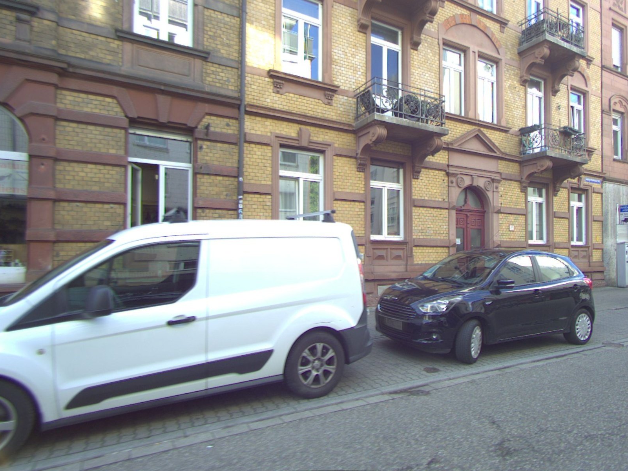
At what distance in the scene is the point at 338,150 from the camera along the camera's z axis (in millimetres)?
9544

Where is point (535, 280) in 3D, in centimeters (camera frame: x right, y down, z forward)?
(349, 68, 584)

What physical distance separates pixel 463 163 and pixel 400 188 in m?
2.47

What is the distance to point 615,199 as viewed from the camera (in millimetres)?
14636

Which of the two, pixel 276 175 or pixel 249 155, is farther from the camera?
pixel 276 175

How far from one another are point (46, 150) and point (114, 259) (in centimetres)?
478

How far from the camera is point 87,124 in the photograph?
736 centimetres

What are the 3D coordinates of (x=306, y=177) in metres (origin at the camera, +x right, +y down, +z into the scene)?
(-0.17, -1.35, 9.46)

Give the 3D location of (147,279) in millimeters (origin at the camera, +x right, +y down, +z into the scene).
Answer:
(-1451, 368, 3498)

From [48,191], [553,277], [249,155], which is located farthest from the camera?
[249,155]

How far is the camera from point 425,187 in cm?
1085

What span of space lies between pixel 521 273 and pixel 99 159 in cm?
761

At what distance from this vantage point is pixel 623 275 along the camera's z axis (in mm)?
15529

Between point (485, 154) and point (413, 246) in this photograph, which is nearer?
point (413, 246)

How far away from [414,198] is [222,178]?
17.2 ft

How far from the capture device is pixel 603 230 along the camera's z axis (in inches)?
584

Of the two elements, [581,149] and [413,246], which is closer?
[413,246]

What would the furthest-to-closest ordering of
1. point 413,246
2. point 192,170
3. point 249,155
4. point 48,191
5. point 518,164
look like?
point 518,164, point 413,246, point 249,155, point 192,170, point 48,191

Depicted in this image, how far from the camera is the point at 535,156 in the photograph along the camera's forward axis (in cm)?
1200

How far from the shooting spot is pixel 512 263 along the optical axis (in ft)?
20.2

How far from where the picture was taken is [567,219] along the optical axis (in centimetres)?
1389

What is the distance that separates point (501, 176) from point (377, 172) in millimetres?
4171

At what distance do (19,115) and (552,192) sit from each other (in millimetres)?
15088
